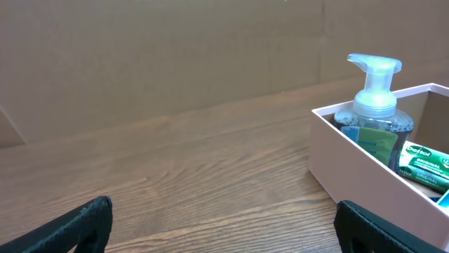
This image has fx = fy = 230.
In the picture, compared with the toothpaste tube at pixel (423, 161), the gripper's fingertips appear lower.
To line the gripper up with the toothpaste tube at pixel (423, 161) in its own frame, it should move 26.0 cm right and 9.9 cm down.
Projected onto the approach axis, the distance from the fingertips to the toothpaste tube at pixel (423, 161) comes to 17.5 cm.
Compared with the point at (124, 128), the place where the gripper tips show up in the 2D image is lower.
